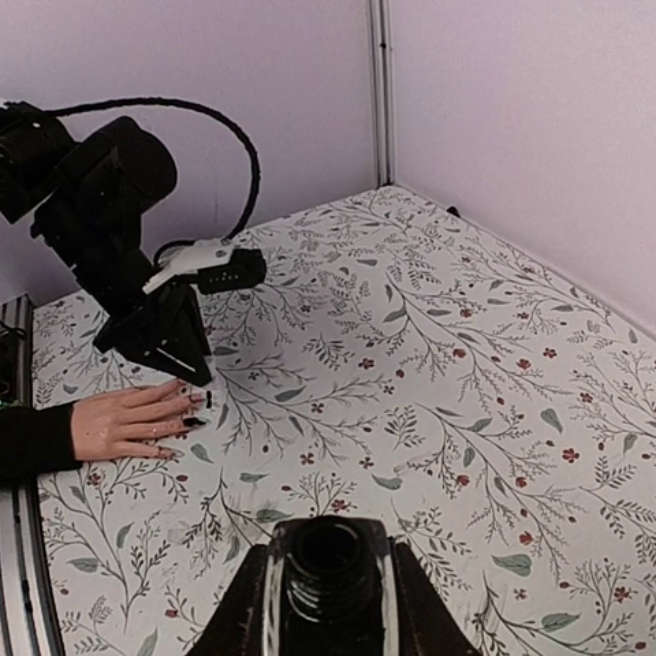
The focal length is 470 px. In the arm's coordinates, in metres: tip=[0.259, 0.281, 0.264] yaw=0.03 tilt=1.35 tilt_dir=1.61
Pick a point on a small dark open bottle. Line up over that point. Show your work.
Small dark open bottle: pixel (330, 563)
Where the gripper would land: (330, 563)
Gap right in the image ~ 0.001 m
Gap up in the image ~ -0.008 m
Image right, in the arm's axes = (cos(yaw), sin(yaw)) = (cos(0.03), sin(0.03)) = (1.000, 0.030)
Image up, in the arm's axes = (-sin(yaw), cos(yaw)) = (-0.030, 1.000)
Move = gap right * image right + gap up * image up = 0.001 * (1.000, 0.030) + (-0.008) * (-0.030, 1.000) = (0.001, -0.008) m
New position = tip + move = (0.259, 0.281) + (0.001, -0.008) = (0.260, 0.273) m
Length of the move = sqrt(0.001**2 + (-0.008)**2) = 0.008 m
Lined up to begin with (within 0.02 m)? 0.008 < 0.02, so yes
